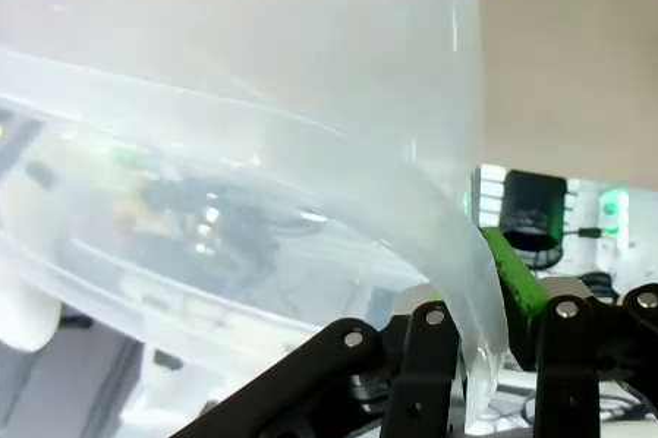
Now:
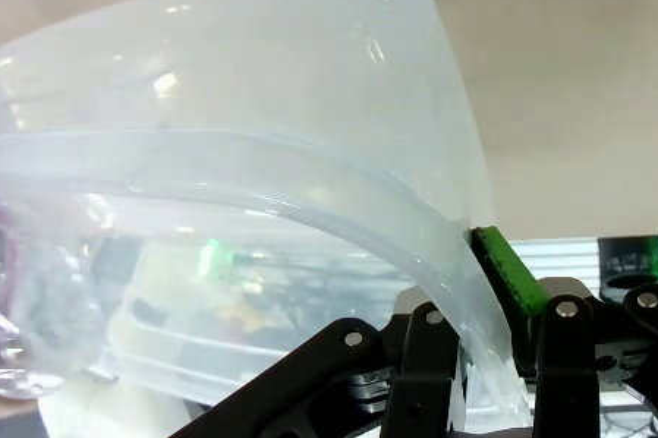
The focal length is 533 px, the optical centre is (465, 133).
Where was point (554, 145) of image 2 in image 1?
[477, 44]
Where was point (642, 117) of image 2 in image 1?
[571, 33]
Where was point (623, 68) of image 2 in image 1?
out of view
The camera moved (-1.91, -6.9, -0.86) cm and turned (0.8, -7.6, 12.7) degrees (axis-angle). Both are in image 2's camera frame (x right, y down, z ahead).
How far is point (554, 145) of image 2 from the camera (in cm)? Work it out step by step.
In image 1: (477, 44)
Lens distortion: small
Corrected for the turn = (477, 44) rotated by (-0.8, 7.6, -12.7) degrees = (528, 42)
Disparity in y = 42 − 145 = -103 px
Pixels from centre = 42 − 133 = -91 px
Depth = (focal length × move down − pixels from centre × move ahead) / disparity = (533 × (-6.9) − (-91) × (-0.86)) / (-103) = (-3677.7 − 78.26) / (-103) = -3755.96 / (-103) = 36.5 cm
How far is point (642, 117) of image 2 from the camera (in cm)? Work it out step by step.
In image 1: (571, 33)
Lens distortion: too large to triangulate
Depth by eye ≈ 33.7 cm
